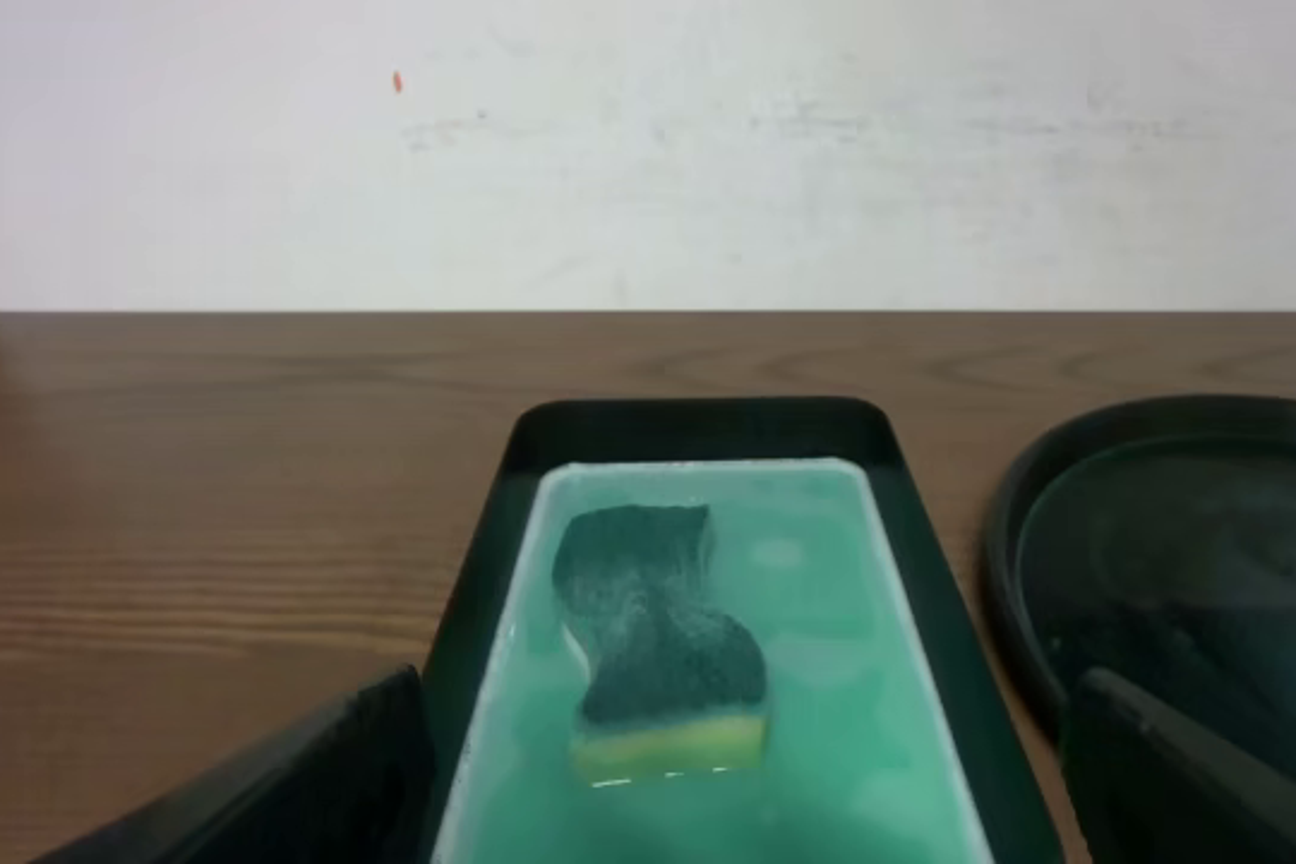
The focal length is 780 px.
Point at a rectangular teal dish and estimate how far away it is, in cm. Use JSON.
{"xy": [834, 754], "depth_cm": 27.1}
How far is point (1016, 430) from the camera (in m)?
0.467
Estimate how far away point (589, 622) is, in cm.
29.3
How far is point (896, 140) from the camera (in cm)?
54.3
